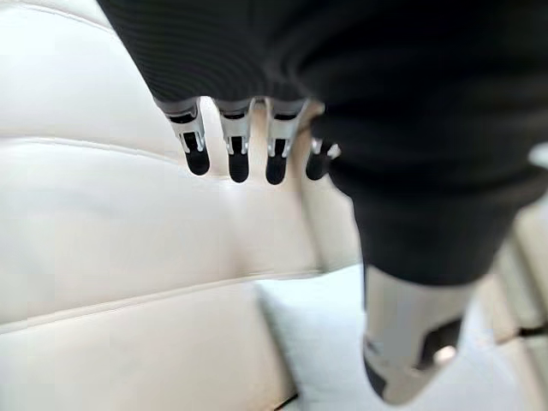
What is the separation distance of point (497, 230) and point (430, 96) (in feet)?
0.118

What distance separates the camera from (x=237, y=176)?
18.4 centimetres

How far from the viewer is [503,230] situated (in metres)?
0.063

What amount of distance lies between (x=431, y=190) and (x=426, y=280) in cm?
2.8

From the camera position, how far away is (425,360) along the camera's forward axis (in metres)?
0.087

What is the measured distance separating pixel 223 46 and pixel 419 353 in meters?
0.106

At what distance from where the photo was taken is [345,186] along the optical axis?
7.0 cm

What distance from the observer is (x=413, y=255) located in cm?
6.9

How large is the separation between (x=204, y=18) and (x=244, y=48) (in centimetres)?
1.1

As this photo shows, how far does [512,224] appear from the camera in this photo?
0.063 m

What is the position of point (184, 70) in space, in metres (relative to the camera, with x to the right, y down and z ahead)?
(-0.028, -0.043, 0.078)

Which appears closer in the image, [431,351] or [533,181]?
[533,181]

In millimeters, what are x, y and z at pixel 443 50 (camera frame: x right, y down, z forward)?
(28, -29, 45)

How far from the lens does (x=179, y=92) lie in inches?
3.48

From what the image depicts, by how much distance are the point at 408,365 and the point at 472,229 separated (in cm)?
5.4

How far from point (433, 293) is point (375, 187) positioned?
3.5 cm

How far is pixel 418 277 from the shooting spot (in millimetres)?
72

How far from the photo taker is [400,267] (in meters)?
0.073

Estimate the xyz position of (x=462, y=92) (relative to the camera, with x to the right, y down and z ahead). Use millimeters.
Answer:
(32, -23, 47)

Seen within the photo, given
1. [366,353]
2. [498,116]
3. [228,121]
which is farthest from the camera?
[228,121]

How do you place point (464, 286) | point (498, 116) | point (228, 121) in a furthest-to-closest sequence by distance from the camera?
point (228, 121), point (464, 286), point (498, 116)

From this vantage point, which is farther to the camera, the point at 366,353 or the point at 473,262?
the point at 366,353

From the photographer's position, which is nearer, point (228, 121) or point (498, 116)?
point (498, 116)
